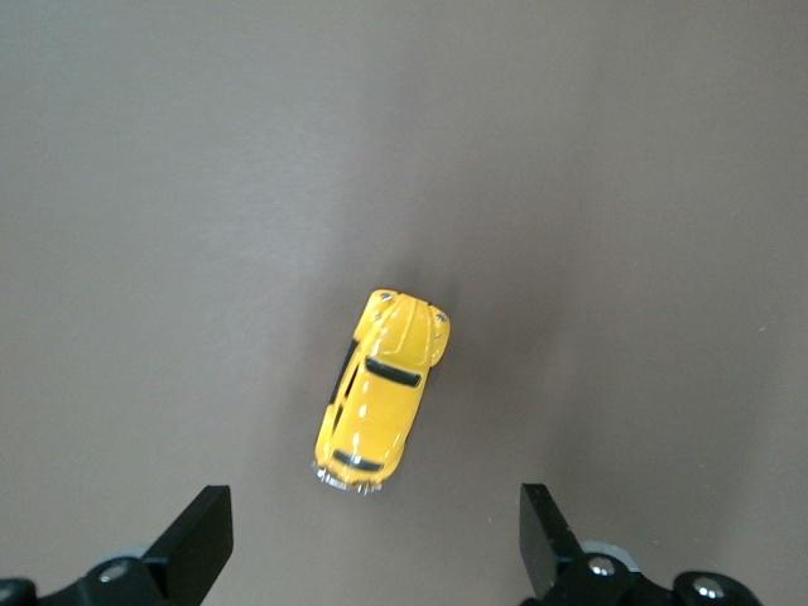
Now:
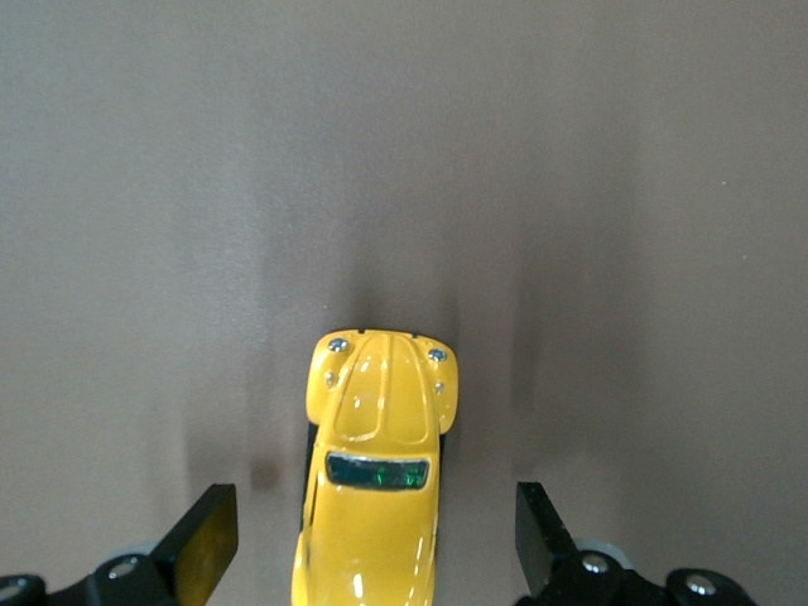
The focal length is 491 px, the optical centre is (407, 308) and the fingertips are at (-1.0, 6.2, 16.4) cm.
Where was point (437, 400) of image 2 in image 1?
[434, 344]
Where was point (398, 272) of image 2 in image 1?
[429, 262]
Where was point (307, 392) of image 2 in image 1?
[360, 320]
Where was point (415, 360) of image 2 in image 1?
[428, 318]
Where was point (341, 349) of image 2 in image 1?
[387, 300]
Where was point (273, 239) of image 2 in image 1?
[357, 213]
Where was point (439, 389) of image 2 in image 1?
[437, 338]
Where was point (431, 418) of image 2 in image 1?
[428, 353]
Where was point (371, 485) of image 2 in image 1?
[387, 377]
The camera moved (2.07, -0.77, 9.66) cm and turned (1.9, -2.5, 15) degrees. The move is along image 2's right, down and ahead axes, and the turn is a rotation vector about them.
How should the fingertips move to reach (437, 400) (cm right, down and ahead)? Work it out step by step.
Match in image 1: (434, 344)
Lens distortion: small
With the camera's turn undone = (434, 344) rotated by (-1.9, 2.5, -15) degrees = (466, 349)
Disparity in y = 349 − 400 = -51 px
Pixels from centre = 349 − 308 = 41 px
Depth = (focal length × move down − pixels from centre × move ahead) ÷ disparity = (491 × (-0.77) − 41 × 9.66) ÷ (-51) = (-378.07 − 396.06) ÷ (-51) = -774.13 ÷ (-51) = 15.2 cm
Right of the camera = (x − centre x) × depth ÷ focal length = (437 − 407) × 15.2 ÷ 491 = 0.9 cm
Down from the camera = (y − centre y) × depth ÷ focal length = (400 − 308) × 15.2 ÷ 491 = 2.8 cm
From the fingertips = (right, down, depth) − fingertips = (0.9, 2.8, 15.2) − (-1.0, 6.2, 16.4) = (1.9, -3.4, -1.2) cm
Would closing now pinch that exact spot? no
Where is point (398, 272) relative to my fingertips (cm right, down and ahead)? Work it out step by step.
Match in image 1: (429, 262)
Lens distortion: small
With the camera's turn undone = (429, 262) rotated by (-1.9, 2.5, -15) degrees = (440, 271)
Disparity in x = 440 − 398 = 42 px
Pixels from centre = 440 − 407 = 33 px
Depth = (focal length × move right − pixels from centre × move ahead) ÷ disparity = (491 × 2.07 − 33 × 9.66) ÷ 42 = (1016.37 − 318.78) ÷ 42 = 697.59 ÷ 42 = 16.6 cm
Right of the camera = (x − centre x) × depth ÷ focal length = (398 − 407) × 16.6 ÷ 491 = -0.3 cm
Down from the camera = (y − centre y) × depth ÷ focal length = (272 − 308) × 16.6 ÷ 491 = -1.2 cm
From the fingertips = (right, down, depth) − fingertips = (-0.3, -1.2, 16.6) − (-1.0, 6.2, 16.4) = (0.7, -7.4, 0.2) cm
Would closing now pinch that exact spot? no
